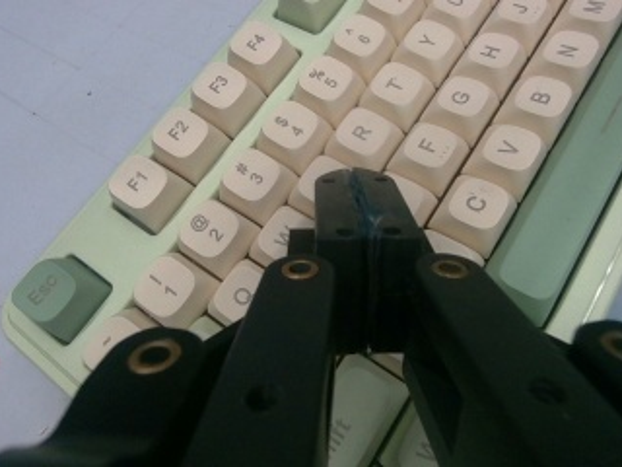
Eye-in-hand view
In the real scene, the spot at x=276, y=216 and the spot at x=103, y=253 are separated by 5.4 centimeters, point to point.
The distance between the lens and the spot at x=584, y=255 is 10.4 centimeters.
Along the camera's viewing axis, the spot at x=276, y=216 is 11.5 centimeters out.
Comparing the spot at x=109, y=146 and the spot at x=448, y=183, the more distant object is the spot at x=109, y=146.
The distance from the camera to the spot at x=22, y=187 is 18.6 centimeters.
